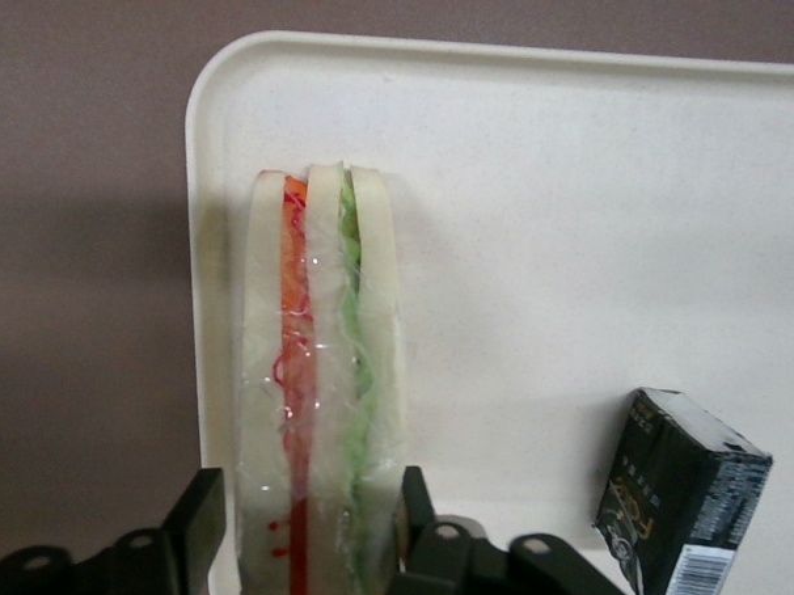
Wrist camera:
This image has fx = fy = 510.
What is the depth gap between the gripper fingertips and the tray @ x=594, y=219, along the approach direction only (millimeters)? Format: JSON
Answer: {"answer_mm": 55}
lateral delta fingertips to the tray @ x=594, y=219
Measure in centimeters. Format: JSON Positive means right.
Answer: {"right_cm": 9.9}
